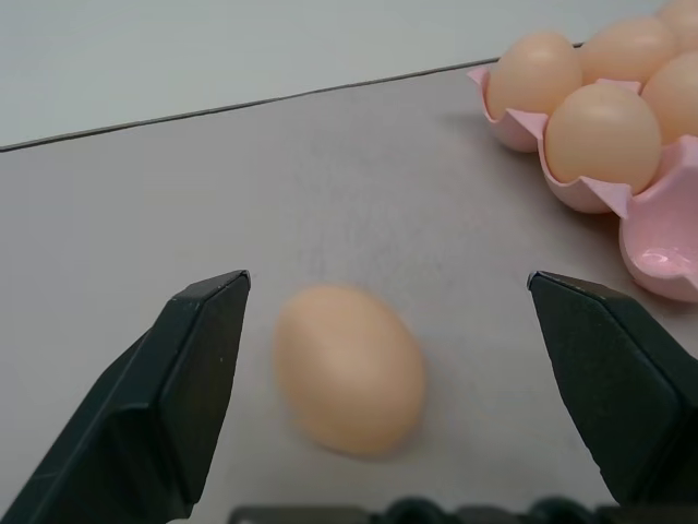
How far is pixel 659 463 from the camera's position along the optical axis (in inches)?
2.44

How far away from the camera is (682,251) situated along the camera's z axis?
0.151 metres

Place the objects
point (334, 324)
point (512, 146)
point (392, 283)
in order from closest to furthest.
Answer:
1. point (334, 324)
2. point (392, 283)
3. point (512, 146)

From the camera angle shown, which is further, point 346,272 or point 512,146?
point 512,146

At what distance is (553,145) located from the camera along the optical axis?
16.0 cm

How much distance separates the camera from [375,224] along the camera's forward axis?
0.596 feet

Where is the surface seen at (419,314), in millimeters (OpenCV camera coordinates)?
(24, 18, 152)

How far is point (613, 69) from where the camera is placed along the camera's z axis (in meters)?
0.184

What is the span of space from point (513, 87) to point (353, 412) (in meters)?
0.148

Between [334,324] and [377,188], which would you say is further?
[377,188]

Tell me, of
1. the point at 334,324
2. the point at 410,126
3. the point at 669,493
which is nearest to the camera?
the point at 669,493

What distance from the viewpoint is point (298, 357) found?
0.358ft

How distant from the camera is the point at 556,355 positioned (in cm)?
9.2

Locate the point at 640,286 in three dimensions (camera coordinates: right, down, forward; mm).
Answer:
(104, 8, 152)

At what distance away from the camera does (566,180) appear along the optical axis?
159mm

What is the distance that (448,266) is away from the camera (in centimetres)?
16.6

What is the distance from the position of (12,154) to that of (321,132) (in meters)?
0.158

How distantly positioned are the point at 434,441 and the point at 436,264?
6.8 centimetres

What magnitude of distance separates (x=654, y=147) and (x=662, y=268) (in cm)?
4.3

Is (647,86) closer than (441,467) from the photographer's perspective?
No

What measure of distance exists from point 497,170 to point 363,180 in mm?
63

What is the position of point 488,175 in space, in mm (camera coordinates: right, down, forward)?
(64, -42, 200)

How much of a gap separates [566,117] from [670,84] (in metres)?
0.047
